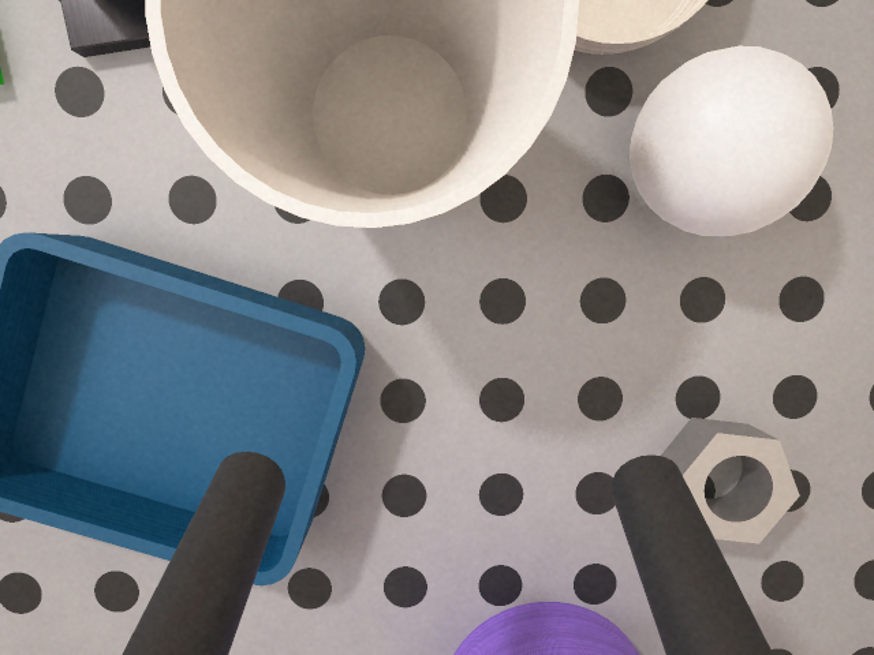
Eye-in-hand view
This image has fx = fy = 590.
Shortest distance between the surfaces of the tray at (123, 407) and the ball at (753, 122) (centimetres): 11
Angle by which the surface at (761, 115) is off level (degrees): 10
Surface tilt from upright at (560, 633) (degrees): 2
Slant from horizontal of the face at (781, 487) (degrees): 0
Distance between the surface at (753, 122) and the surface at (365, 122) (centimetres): 12
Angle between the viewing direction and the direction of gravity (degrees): 7
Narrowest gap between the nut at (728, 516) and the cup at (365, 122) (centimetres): 12
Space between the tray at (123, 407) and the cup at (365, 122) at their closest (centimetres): 4
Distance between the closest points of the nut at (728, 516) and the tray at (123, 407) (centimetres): 12
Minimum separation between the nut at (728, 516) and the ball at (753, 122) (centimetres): 7
